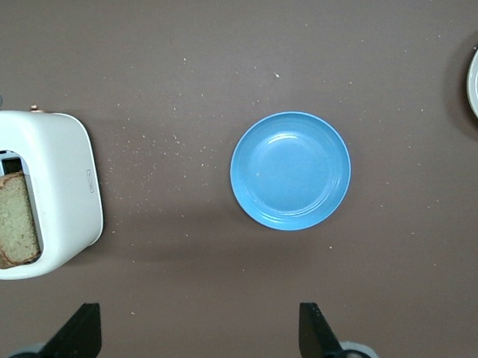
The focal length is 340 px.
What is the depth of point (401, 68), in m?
0.554
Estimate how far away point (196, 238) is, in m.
0.600
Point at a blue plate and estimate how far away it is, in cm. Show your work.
Pixel: (291, 171)
Edge pixels: (247, 214), (333, 128)
Span in pixels = sqrt((333 - 247)**2 + (214 - 128)**2) = 122 px
True span ~ 19.9 cm
Depth = focal length * true span / span in pixels = 340 * 19.9 / 122 = 55.5 cm
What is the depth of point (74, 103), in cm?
56.8
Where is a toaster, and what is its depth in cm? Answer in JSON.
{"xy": [63, 179], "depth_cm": 45.6}
